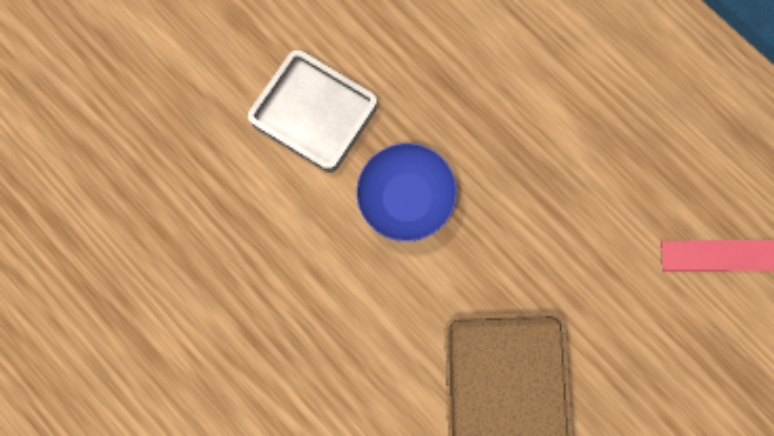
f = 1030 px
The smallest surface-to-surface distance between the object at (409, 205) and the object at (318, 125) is 2.5 cm.
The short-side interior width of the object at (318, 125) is 7.0 cm.
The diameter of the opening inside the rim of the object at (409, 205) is 8.5 cm.
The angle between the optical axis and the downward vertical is 11°.
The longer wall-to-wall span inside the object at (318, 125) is 8.3 cm.
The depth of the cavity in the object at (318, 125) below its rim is 1.3 cm.
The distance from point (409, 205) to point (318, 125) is 11.1 cm.
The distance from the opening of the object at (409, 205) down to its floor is 2.4 cm.
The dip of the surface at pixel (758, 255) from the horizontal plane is 0°.
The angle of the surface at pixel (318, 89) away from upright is 89°.
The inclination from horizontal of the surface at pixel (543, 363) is 0°.
